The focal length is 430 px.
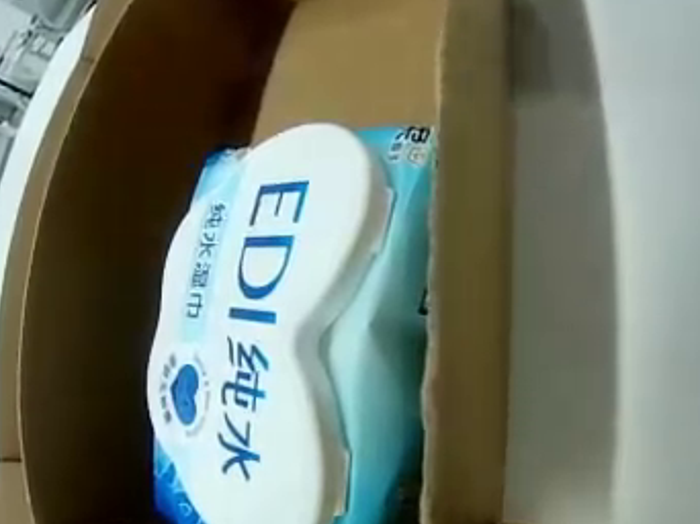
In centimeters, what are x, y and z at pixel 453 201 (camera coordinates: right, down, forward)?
(1.7, -1.0, 7.0)

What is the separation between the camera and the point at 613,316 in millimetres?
113

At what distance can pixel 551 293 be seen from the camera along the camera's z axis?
0.410ft

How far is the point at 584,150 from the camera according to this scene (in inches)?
5.15

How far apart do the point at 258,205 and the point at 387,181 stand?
3.4cm

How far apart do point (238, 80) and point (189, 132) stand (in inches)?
1.79

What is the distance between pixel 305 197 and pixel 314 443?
5.6cm

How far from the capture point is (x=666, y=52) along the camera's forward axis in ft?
0.403

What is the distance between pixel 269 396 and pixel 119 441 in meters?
0.100

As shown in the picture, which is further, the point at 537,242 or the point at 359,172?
the point at 537,242

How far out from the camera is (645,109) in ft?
0.402

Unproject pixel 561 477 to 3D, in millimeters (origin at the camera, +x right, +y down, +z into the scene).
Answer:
(63, 66, 108)

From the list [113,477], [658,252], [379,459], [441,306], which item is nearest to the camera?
[441,306]

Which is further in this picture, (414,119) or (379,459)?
(414,119)

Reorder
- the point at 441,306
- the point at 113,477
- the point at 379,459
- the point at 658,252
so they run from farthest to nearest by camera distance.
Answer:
the point at 113,477 > the point at 658,252 > the point at 379,459 > the point at 441,306

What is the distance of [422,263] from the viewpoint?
0.326ft

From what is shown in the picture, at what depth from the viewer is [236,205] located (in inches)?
4.64

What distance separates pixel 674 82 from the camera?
119 millimetres

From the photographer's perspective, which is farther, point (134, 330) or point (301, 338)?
point (134, 330)

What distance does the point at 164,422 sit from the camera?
11.4 cm

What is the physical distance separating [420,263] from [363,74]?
124 mm

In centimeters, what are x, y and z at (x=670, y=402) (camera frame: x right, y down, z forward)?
(9.4, 4.0, 9.7)

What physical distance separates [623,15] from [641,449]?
0.564 feet
